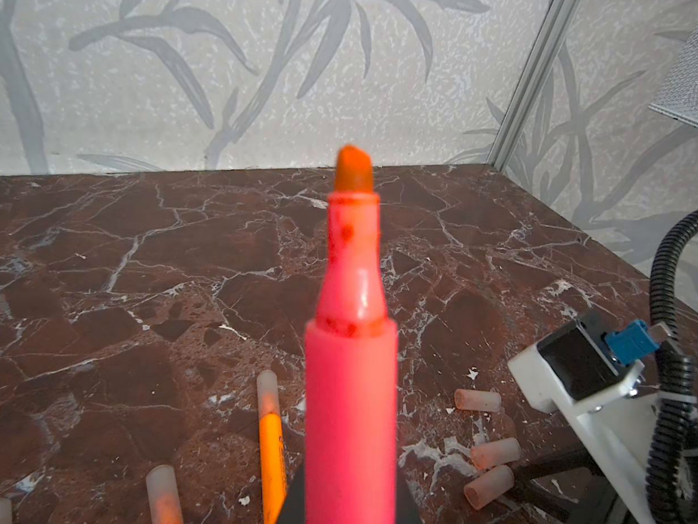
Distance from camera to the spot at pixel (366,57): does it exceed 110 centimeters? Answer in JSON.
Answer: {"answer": false}
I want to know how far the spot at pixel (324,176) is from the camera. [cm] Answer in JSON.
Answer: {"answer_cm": 59.8}
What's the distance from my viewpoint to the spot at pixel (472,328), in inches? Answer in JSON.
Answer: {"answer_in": 15.7}
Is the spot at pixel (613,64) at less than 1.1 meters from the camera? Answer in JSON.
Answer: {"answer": true}
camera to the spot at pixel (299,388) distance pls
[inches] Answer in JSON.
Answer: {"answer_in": 11.9}
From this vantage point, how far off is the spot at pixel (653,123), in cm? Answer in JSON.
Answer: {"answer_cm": 60.4}
